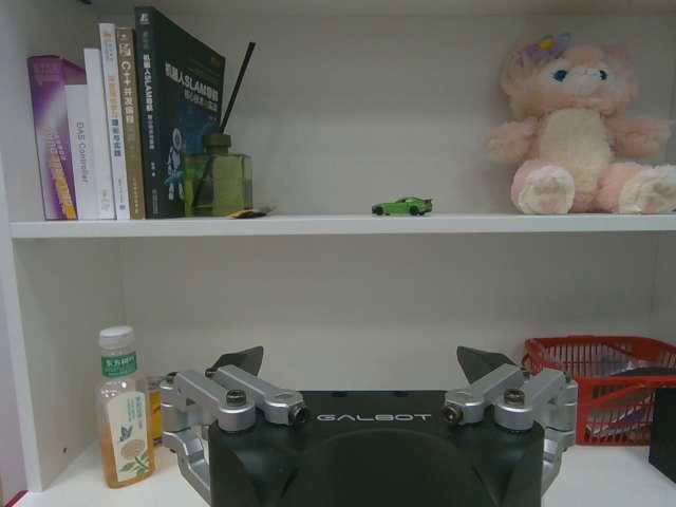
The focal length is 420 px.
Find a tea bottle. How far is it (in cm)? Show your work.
Position in the image: (124, 409)
Opposite edges: (118, 326), (130, 484)
Size in pixels = √((130 - 118)² + (484 - 326)²) = 158 px
Actual size ≈ 20.8 cm
Distance from the camera = focal length × actual size / size in pixels = 420 × 20.8 / 158 = 55.3 cm
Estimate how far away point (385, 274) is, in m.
0.737
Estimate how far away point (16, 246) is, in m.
0.490
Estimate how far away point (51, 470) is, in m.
0.547
